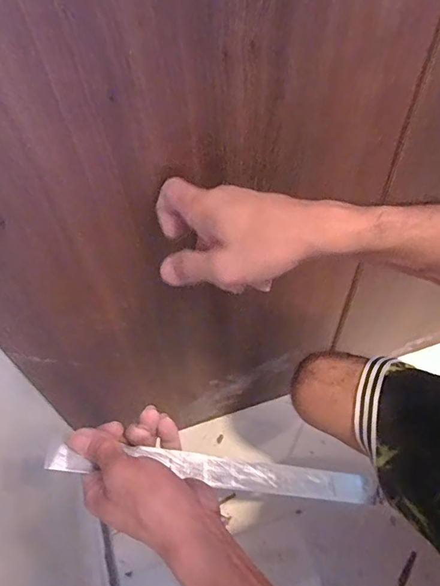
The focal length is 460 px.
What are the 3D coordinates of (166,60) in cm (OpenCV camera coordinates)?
(-3.6, -15.8, 31.2)

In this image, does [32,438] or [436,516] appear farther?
[32,438]

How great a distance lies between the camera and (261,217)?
1.081ft

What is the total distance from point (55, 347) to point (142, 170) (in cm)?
26.0

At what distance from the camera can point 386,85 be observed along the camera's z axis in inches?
15.40

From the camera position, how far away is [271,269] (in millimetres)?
328

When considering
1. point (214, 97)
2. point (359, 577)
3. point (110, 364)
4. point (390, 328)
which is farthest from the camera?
point (390, 328)

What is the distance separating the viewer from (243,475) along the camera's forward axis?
17.00 inches

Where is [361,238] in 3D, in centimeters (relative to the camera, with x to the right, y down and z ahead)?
(9.8, -3.8, 31.9)

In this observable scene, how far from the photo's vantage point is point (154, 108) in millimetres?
338

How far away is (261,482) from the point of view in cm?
43.4

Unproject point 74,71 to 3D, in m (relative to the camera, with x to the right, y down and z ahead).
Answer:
(-0.094, -0.144, 0.299)

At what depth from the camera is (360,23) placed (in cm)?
33.7

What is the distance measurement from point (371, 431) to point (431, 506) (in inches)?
3.62

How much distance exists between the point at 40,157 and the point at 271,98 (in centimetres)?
18.4

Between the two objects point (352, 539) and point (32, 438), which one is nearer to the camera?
point (32, 438)

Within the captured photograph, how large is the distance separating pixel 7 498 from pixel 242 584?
0.242m

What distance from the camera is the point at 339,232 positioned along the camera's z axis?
32.0 centimetres

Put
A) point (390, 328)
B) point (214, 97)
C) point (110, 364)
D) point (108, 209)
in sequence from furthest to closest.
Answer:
point (390, 328) → point (110, 364) → point (108, 209) → point (214, 97)

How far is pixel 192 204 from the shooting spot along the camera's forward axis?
1.141 ft

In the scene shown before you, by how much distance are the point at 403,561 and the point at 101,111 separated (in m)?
0.791

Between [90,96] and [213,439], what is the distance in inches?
27.43

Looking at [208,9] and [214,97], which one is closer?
[208,9]
